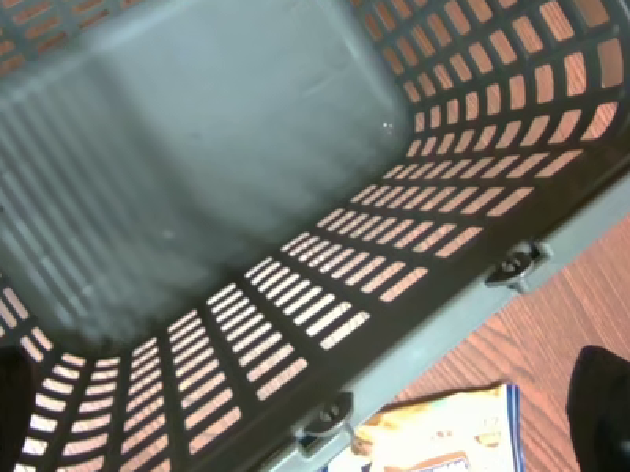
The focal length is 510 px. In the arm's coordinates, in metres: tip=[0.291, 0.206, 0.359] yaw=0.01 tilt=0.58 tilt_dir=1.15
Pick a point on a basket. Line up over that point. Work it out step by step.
Basket: pixel (203, 147)
Going straight down, the gripper lands at: (181, 259)
Offset right in the picture ~ 0.016 m
Offset up in the picture ~ 0.093 m
Picture right, in the arm's axes = (cos(yaw), sin(yaw)) = (cos(0.01), sin(0.01)) = (1.000, 0.010)
Picture up, in the arm's axes = (-sin(yaw), cos(yaw)) = (-0.010, 1.000)
Move = offset right * picture right + offset up * picture up = 0.016 * (1.000, 0.010) + 0.093 * (-0.010, 1.000) = (0.015, 0.093) m
Target = tip + move = (0.291, 0.206) + (0.015, 0.093) = (0.306, 0.299) m
Length of the move = sqrt(0.015**2 + 0.093**2) = 0.094 m
Lined up already (within 0.02 m)? 0.094 >= 0.02, so no
